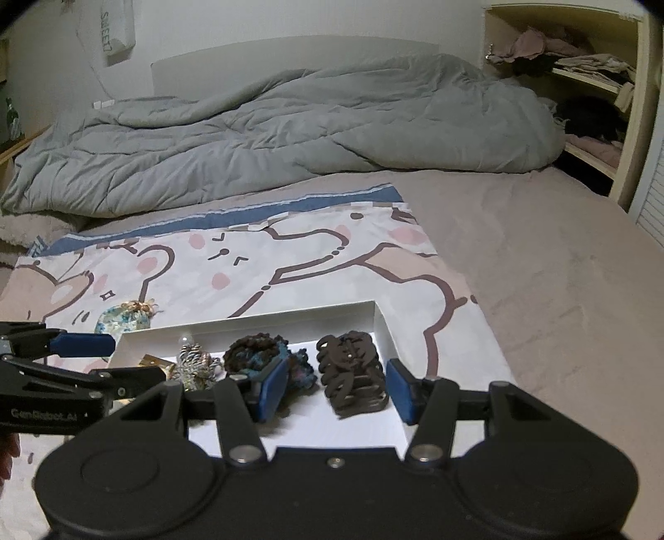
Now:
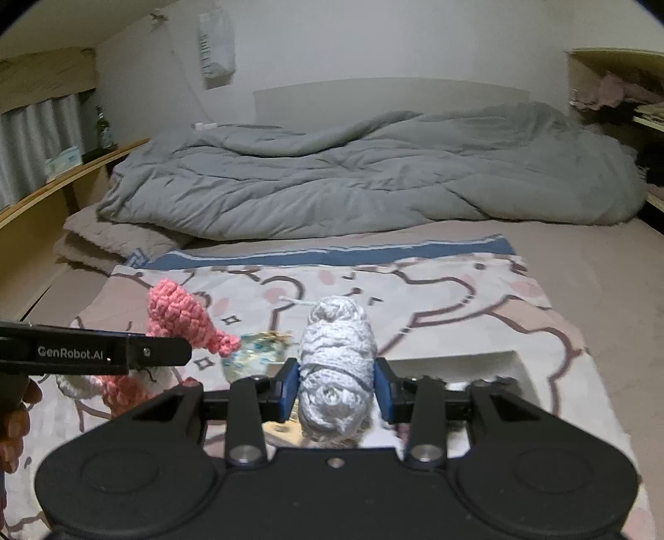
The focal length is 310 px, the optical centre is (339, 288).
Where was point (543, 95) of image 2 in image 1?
[456, 49]
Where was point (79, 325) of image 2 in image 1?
out of view
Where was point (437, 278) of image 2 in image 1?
[308, 231]
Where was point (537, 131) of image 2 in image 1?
[443, 82]
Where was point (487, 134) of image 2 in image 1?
[385, 86]
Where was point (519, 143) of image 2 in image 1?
[421, 94]
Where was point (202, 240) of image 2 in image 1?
[96, 219]
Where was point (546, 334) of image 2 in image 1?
[423, 282]
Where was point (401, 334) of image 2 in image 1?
[261, 292]
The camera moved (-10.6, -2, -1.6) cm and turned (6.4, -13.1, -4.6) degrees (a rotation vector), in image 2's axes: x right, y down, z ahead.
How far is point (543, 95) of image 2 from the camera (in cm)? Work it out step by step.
In image 1: (456, 49)
Lens distortion: too large to triangulate
Estimated depth ≈ 94.8 cm
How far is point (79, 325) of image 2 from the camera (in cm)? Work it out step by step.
In image 1: out of view, so can't triangulate
Estimated depth ≈ 50.5 cm
